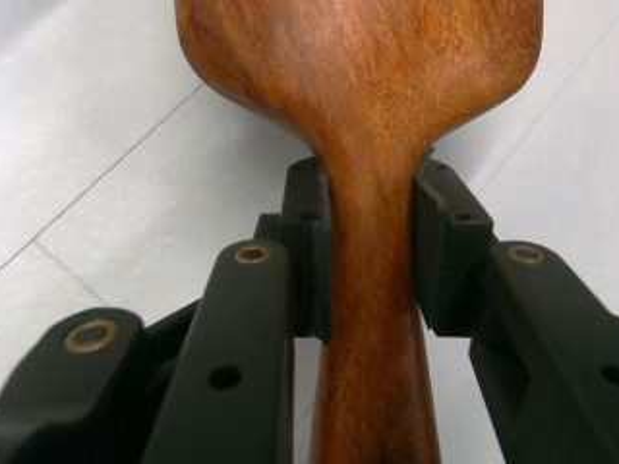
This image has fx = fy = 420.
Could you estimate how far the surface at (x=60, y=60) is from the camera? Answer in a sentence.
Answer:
The camera sees the surface at (x=60, y=60) at a depth of 5.4 in.
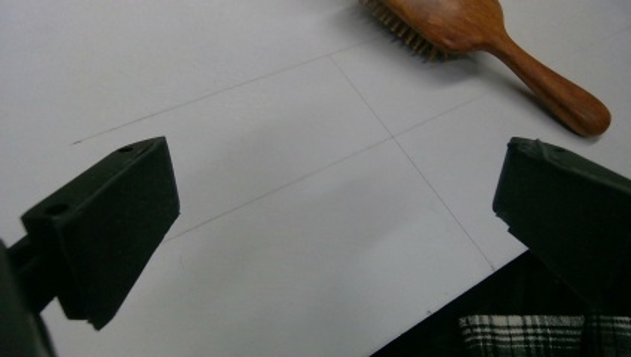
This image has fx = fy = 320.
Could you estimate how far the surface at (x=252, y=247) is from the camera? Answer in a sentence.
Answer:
The camera sees the surface at (x=252, y=247) at a depth of 7.4 in.
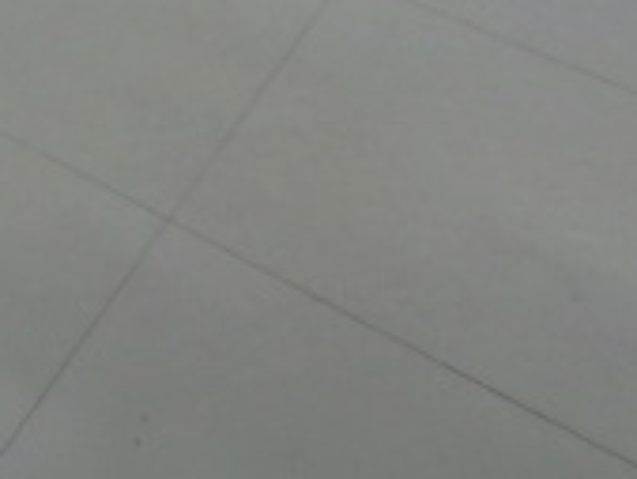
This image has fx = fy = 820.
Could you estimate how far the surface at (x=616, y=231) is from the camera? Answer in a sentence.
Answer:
The camera sees the surface at (x=616, y=231) at a depth of 8.2 in.
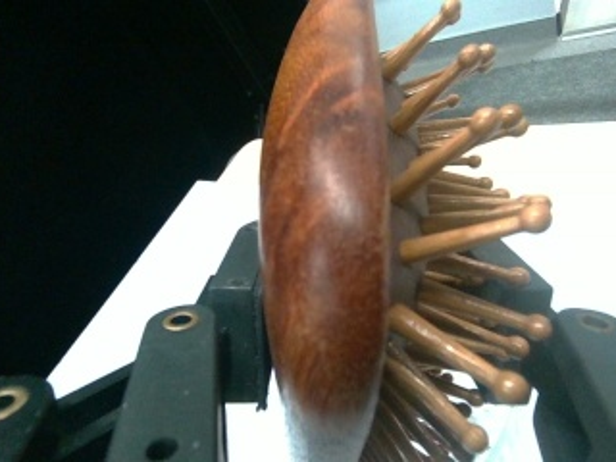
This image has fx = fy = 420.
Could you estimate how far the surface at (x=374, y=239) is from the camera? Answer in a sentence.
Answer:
The camera sees the surface at (x=374, y=239) at a depth of 2.2 in.
